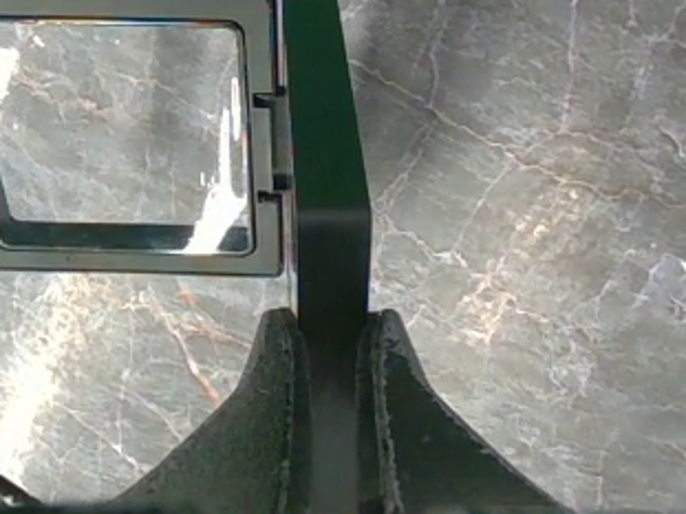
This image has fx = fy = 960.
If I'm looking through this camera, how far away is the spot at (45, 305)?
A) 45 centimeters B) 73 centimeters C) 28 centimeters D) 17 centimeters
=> C
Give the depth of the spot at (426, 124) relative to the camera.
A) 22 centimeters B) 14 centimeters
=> A
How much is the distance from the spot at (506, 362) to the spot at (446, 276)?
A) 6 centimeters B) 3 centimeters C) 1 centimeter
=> B
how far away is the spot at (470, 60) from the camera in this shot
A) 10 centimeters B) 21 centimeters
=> B
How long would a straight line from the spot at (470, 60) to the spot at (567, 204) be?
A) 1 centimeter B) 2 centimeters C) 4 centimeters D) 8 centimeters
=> C
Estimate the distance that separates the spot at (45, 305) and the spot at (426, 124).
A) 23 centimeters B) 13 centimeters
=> B
